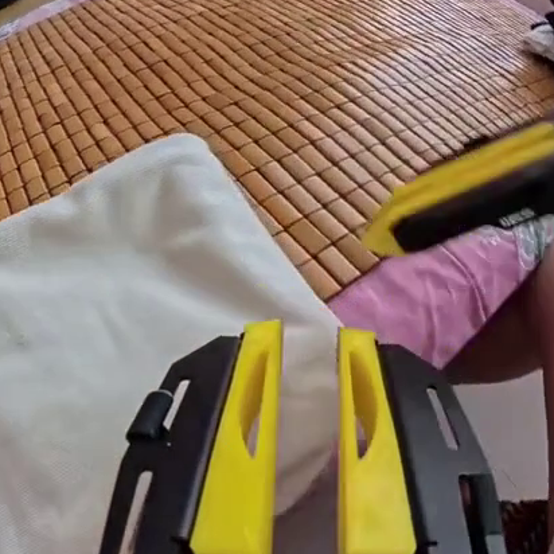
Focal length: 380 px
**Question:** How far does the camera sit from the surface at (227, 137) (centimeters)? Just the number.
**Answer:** 44.2

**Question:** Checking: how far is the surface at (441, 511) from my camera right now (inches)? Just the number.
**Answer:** 2.3

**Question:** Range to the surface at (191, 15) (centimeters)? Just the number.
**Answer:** 62.2

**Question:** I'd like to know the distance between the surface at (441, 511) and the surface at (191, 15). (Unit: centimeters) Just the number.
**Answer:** 80.6

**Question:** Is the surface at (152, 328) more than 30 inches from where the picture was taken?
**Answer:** no

